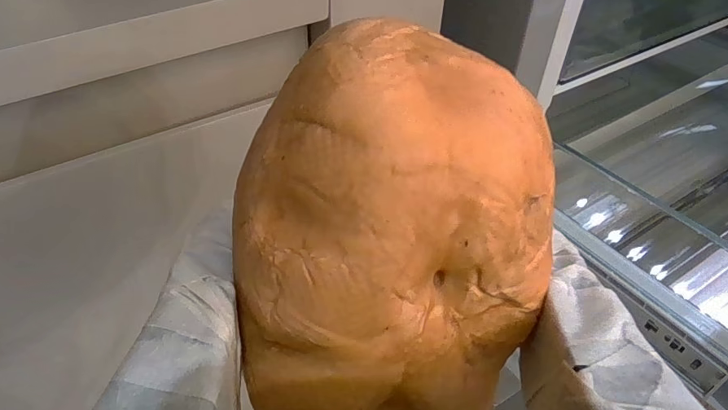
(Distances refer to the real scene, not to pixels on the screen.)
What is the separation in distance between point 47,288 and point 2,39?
10.9cm

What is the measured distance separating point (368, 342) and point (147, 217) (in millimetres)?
174

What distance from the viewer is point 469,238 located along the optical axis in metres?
0.11

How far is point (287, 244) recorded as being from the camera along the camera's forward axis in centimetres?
10.6

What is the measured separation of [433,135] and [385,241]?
0.02 m

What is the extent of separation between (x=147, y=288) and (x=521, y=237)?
0.21 m

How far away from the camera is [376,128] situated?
0.10 meters

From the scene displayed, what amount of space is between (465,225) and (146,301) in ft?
0.69

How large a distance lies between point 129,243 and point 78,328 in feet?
0.17

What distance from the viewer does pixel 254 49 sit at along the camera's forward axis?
0.24 metres

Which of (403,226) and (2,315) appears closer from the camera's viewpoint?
(403,226)

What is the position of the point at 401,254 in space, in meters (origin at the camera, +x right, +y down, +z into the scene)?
(0.007, 0.010, 0.103)

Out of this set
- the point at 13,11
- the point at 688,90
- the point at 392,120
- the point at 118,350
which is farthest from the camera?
the point at 688,90

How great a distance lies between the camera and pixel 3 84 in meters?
0.18

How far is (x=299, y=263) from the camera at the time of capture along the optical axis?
104 millimetres

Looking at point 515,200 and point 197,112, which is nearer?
point 515,200

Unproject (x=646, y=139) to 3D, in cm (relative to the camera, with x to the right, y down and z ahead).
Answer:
(29.6, -6.7, 58.1)

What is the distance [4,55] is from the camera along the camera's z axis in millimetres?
178

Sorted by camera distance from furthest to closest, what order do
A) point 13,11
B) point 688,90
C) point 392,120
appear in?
point 688,90, point 13,11, point 392,120

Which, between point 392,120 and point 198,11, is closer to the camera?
point 392,120

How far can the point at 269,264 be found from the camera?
0.348 ft

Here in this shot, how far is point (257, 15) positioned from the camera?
0.732ft

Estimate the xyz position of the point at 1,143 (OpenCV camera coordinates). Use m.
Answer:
(-0.141, -0.024, 0.198)
